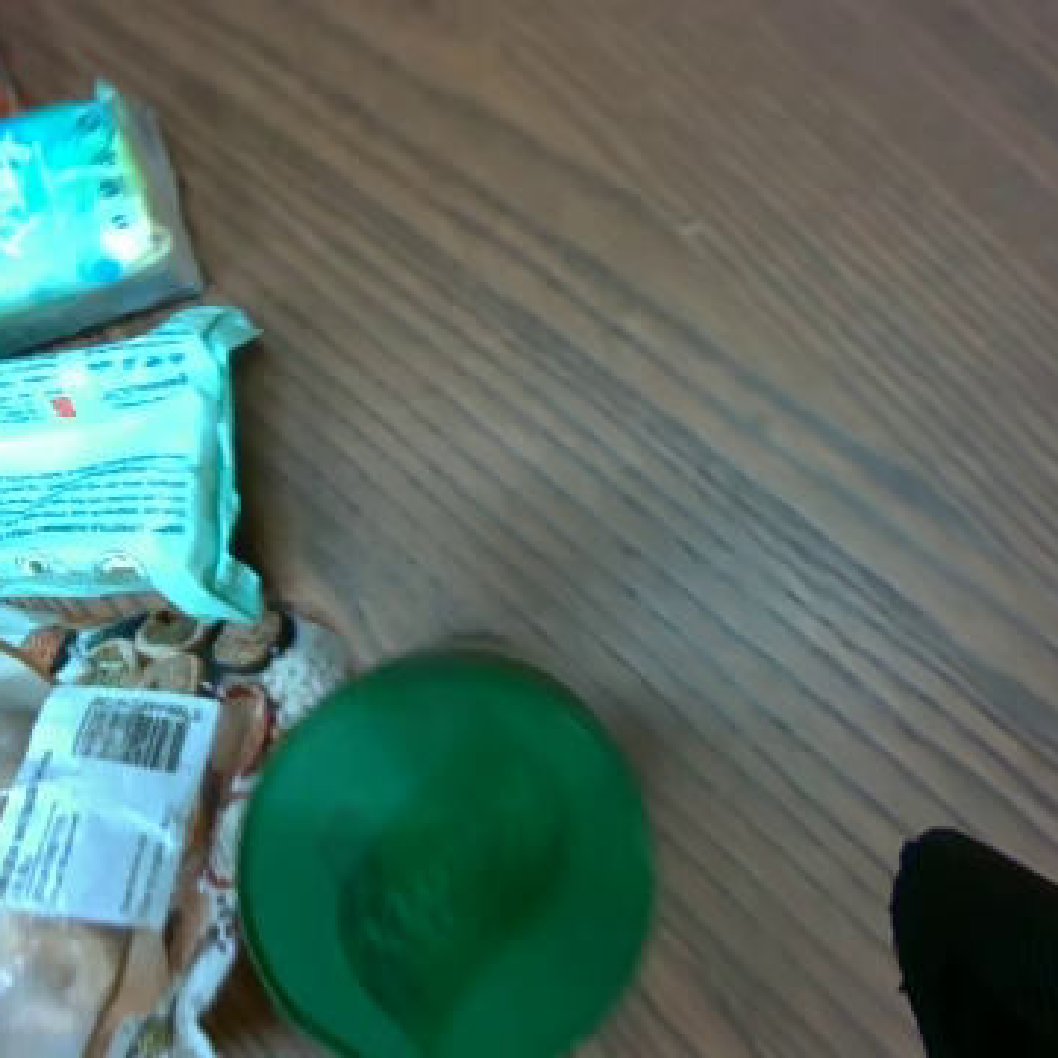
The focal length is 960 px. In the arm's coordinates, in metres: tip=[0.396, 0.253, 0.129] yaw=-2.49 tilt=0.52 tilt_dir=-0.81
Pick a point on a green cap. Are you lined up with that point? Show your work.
Green cap: pixel (448, 853)
Going straight down, the gripper lands at: (464, 781)
Error right in the picture ~ -0.002 m
Error up in the picture ~ -0.011 m
Picture right, in the arm's axes = (cos(yaw), sin(yaw)) = (cos(-2.49), sin(-2.49)) = (-0.795, -0.606)
Picture up, in the arm's axes = (-sin(yaw), cos(yaw)) = (0.606, -0.795)
Move = error right * picture right + error up * picture up = -0.002 * (-0.795, -0.606) + (-0.011) * (0.606, -0.795) = (-0.005, 0.010) m
Goal = tip + move = (0.396, 0.253) + (-0.005, 0.010) = (0.391, 0.263) m
Length of the move = sqrt((-0.005)**2 + 0.010**2) = 0.011 m
Lined up (within 0.02 m)? 0.011 < 0.02, so yes
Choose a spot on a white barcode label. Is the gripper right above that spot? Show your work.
White barcode label: pixel (95, 812)
Going straight down, the gripper lands at: (464, 781)
Error right in the picture ~ -0.080 m
Error up in the picture ~ -0.017 m
Picture right, in the arm's axes = (cos(yaw), sin(yaw)) = (cos(-2.49), sin(-2.49)) = (-0.795, -0.606)
Picture up, in the arm's axes = (-sin(yaw), cos(yaw)) = (0.606, -0.795)
Move = error right * picture right + error up * picture up = -0.080 * (-0.795, -0.606) + (-0.017) * (0.606, -0.795) = (0.053, 0.062) m
Goal = tip + move = (0.396, 0.253) + (0.053, 0.062) = (0.449, 0.315) m
Length of the move = sqrt(0.053**2 + 0.062**2) = 0.082 m
Lined up (within 0.02 m)? 0.082 >= 0.02, so no
